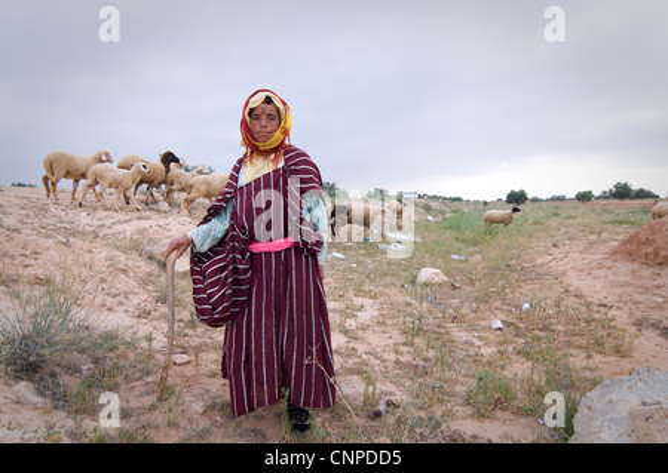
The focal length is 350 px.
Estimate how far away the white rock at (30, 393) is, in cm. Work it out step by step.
Opposite edges: (19, 382), (40, 406)
Physical size ≈ 18.9 cm
Size in the image = √((40 - 19)² + (406 - 382)²) = 32 px
Depth = focal length × physical size / size in the image = 350 × 18.9 / 32 = 206.7 cm
